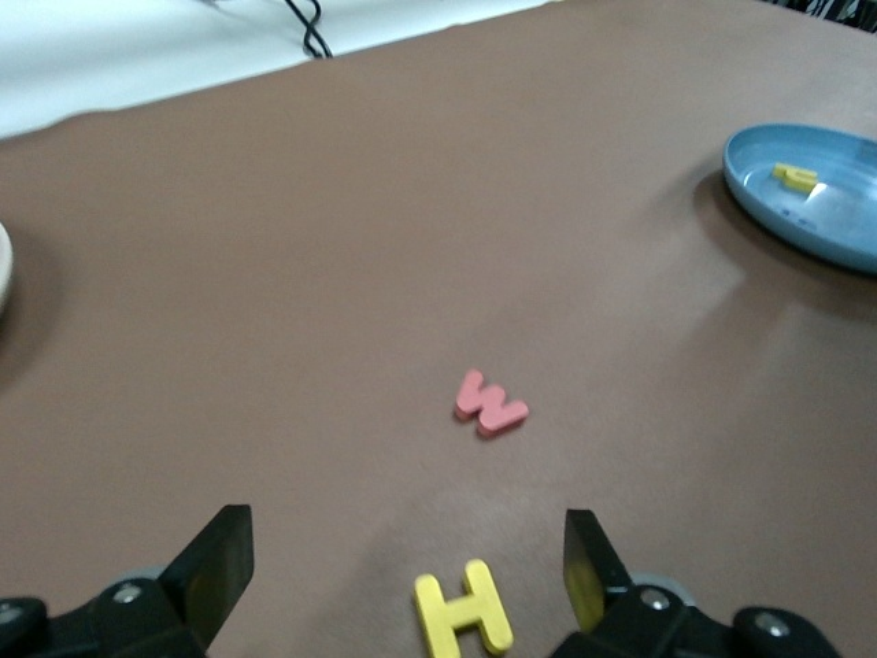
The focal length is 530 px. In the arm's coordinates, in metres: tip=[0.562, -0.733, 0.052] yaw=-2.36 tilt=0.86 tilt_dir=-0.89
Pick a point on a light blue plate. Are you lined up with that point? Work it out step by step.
Light blue plate: at (829, 222)
Going straight down, the gripper lands at: (402, 595)
Error right in the image ≈ 0.321 m
Error up in the image ≈ 0.273 m
Image right, in the arm's axes = (cos(yaw), sin(yaw)) = (cos(-2.36), sin(-2.36)) = (-0.710, -0.704)
Image up, in the arm's axes = (-sin(yaw), cos(yaw)) = (0.704, -0.710)
Move = error right * image right + error up * image up = 0.321 * (-0.710, -0.704) + 0.273 * (0.704, -0.710) = (-0.036, -0.420) m
Goal = tip + move = (0.562, -0.733) + (-0.036, -0.420) = (0.526, -1.153) m
Distance to move = sqrt((-0.036)^2 + (-0.420)^2) = 0.422 m
Lined up (within 0.02 m)? 0.422 >= 0.02, so no
